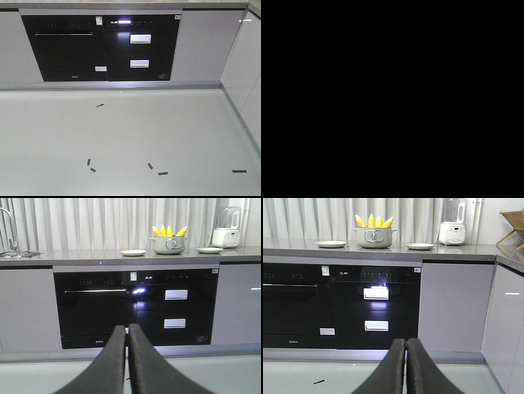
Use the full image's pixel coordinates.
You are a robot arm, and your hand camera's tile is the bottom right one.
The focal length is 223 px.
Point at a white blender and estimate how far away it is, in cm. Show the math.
Position in the image: (453, 223)
Edges: (441, 221), (466, 221)
Size in the image = 466 − 441 = 25 px
Real size ≈ 21.5 cm
Depth = focal length × real size / size in the image = 223 × 21.5 / 25 = 191.8 cm
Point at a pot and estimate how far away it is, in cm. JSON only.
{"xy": [373, 238], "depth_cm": 142.7}
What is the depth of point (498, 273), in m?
1.353
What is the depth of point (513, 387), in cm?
115.1
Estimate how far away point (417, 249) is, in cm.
147.5
